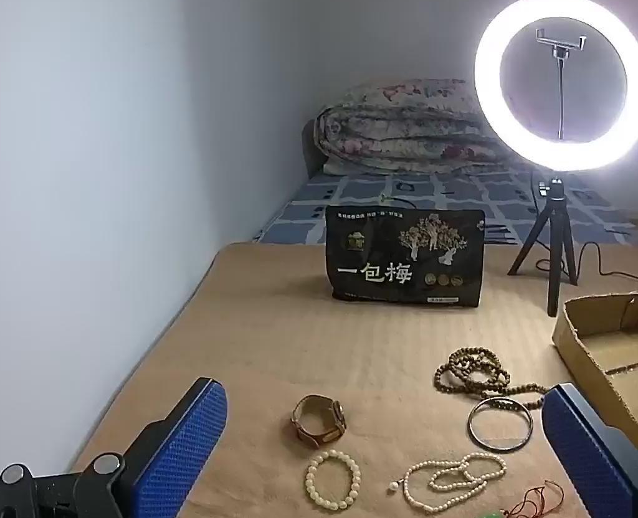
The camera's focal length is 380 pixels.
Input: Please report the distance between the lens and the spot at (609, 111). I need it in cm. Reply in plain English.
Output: In camera coordinates, the spot at (609, 111) has a depth of 38.5cm.
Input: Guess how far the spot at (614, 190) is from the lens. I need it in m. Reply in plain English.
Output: Along the camera's viewing axis, the spot at (614, 190) is 1.512m out.
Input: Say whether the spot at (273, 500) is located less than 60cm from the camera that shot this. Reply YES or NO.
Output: YES
